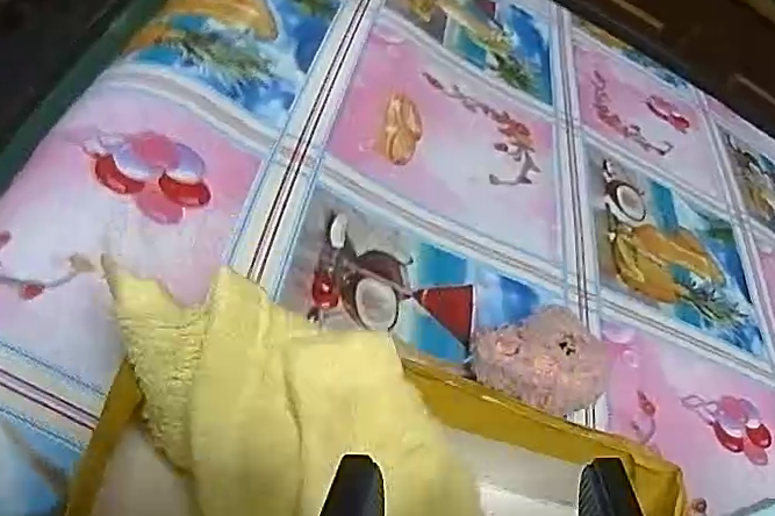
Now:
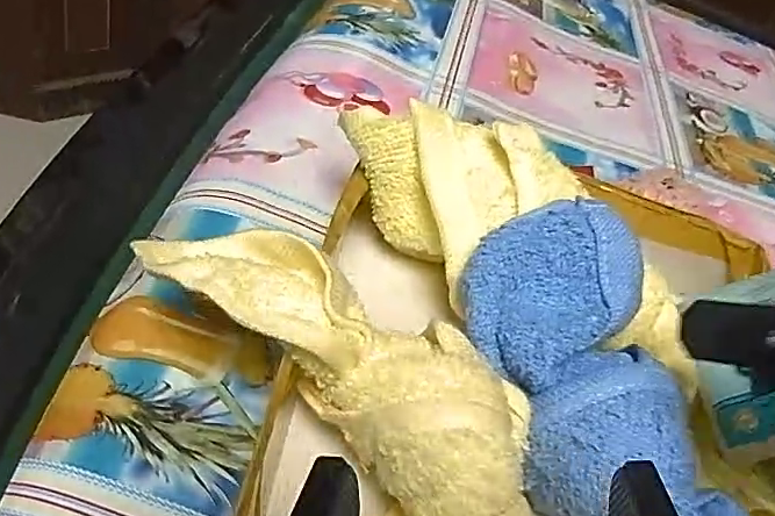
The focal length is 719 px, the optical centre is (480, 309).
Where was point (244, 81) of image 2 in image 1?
[27, 134]
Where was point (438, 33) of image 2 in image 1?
[302, 63]
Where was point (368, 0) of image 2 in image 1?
[219, 9]
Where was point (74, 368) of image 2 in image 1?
out of view
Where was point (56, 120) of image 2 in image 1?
out of view
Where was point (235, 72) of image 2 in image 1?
[18, 118]
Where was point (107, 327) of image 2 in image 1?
out of view
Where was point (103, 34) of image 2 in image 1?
out of view
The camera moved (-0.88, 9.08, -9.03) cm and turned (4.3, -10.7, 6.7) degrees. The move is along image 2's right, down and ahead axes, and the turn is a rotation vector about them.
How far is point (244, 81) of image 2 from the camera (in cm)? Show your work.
In image 1: (27, 134)
Lens distortion: too large to triangulate
Depth: about 35.6 cm
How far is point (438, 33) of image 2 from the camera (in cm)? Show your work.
In image 1: (302, 63)
Lens distortion: too large to triangulate
Depth: about 43.8 cm
